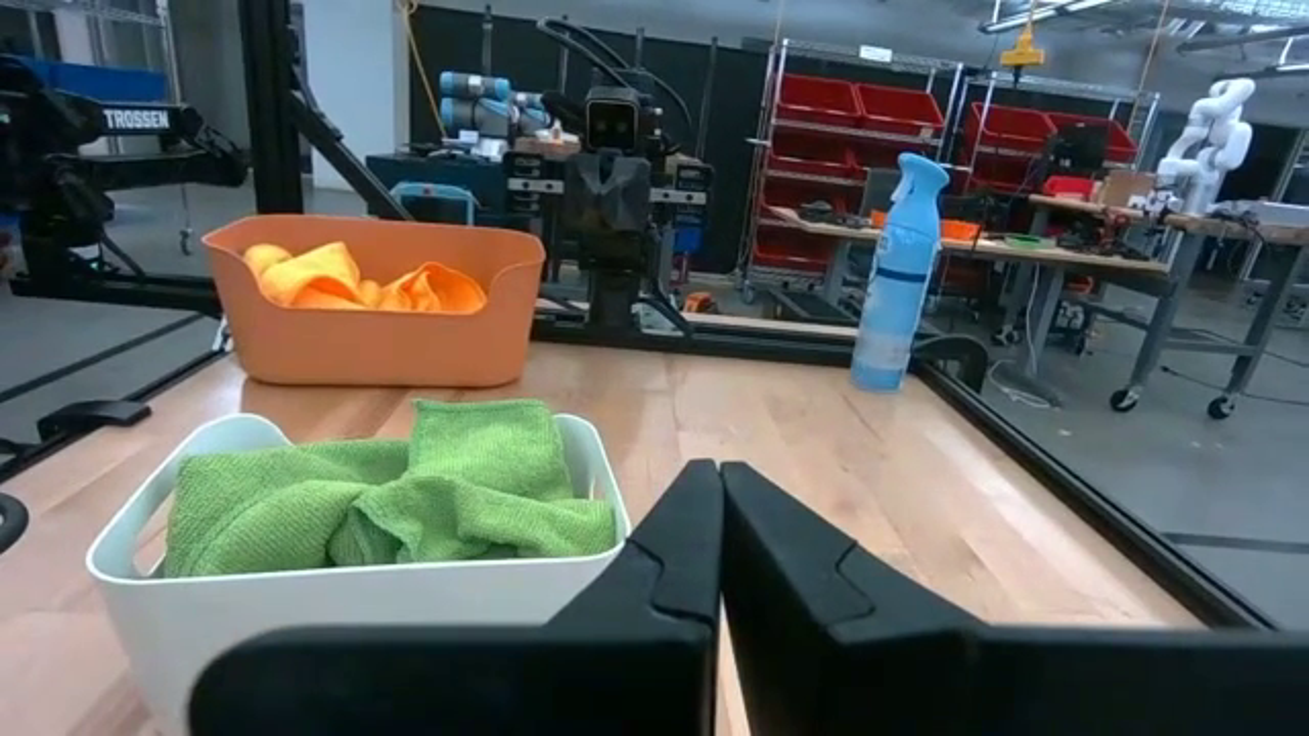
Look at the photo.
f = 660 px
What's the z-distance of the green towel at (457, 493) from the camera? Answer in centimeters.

27.1 centimeters

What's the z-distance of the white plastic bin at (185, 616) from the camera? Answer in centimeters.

22.2 centimeters

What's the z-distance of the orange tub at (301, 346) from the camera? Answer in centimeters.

53.6 centimeters

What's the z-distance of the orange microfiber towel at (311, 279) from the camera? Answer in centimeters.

54.7 centimeters

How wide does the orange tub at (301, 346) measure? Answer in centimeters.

24.4 centimeters

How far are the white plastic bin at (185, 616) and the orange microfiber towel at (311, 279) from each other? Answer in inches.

15.1 inches

